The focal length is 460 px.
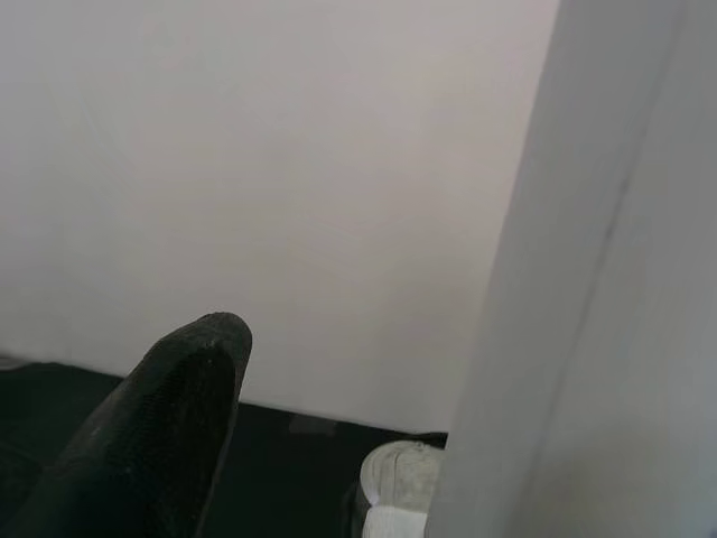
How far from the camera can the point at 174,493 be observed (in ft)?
0.21

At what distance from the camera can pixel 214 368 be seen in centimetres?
8.1

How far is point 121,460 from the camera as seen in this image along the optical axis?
61 mm

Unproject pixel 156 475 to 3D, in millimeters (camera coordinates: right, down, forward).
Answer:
(-28, 29, 63)

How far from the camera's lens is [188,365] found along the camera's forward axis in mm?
76

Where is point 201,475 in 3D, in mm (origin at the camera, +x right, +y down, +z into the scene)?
(-25, 32, 70)

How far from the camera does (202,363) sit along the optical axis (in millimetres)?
78

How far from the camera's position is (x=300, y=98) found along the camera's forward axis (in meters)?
0.47

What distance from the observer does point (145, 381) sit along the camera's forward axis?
72mm

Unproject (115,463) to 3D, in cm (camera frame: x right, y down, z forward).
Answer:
(-3.3, 2.6, 6.0)

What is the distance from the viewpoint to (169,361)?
76 millimetres

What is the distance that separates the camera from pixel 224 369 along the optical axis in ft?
0.27
